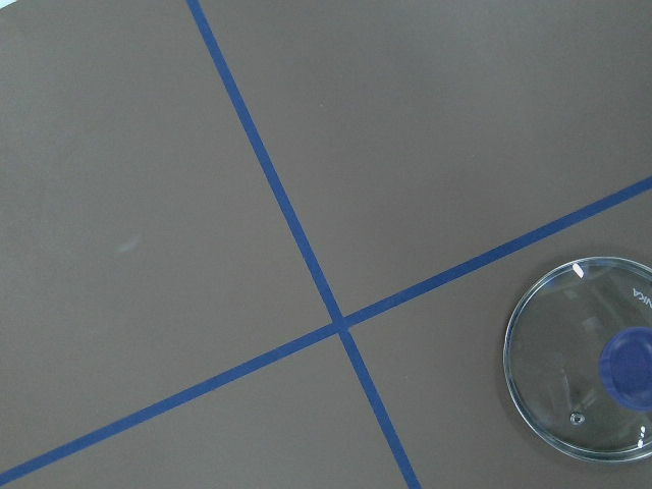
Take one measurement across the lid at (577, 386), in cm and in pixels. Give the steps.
Physical size ~ 16.9 cm
Edges: (577, 260), (577, 457)
Apparent size = 457 - 260 = 197 px
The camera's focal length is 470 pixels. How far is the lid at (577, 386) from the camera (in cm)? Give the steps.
Distance = focal length * physical size / apparent size = 470 * 16.9 / 197 = 40.3 cm
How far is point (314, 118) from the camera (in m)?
0.429
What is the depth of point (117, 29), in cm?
43.9
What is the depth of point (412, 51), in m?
0.431
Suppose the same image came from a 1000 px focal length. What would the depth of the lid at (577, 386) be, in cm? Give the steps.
Distance = focal length * physical size / apparent size = 1000 * 16.9 / 197 = 85.8 cm
